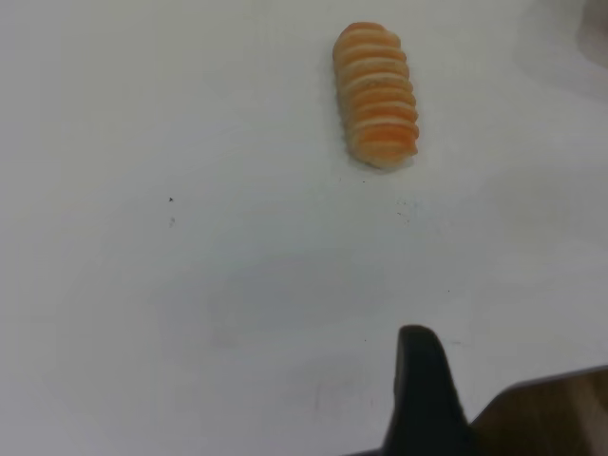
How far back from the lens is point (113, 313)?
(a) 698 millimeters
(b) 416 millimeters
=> b
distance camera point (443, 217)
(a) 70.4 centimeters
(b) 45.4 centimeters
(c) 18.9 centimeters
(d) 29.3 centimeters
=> b
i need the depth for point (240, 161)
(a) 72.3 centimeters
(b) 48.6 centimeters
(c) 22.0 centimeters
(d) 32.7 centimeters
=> b
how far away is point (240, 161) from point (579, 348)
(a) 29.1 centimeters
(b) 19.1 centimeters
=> a
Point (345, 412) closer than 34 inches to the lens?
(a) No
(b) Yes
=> b
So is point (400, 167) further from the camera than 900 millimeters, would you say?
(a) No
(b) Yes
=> a
